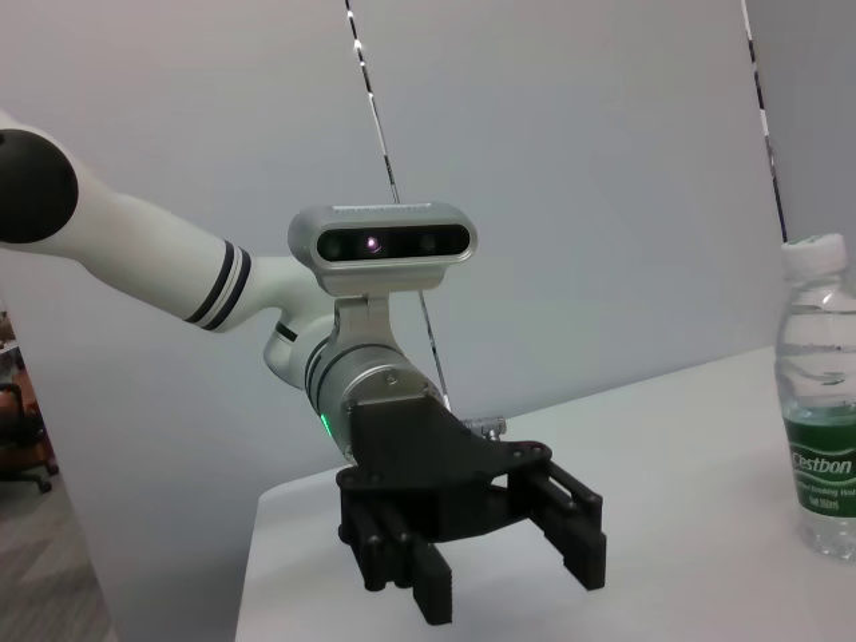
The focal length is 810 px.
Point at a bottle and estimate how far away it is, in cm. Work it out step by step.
Pixel: (823, 400)
Edge pixels: (815, 237), (815, 549)
Size in pixels = 549 - 237 = 312 px
Actual size ≈ 17.8 cm
Distance from the camera = focal length * actual size / size in pixels = 810 * 17.8 / 312 = 46.2 cm
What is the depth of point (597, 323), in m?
0.879
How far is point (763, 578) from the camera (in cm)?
45.5
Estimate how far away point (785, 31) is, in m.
0.796
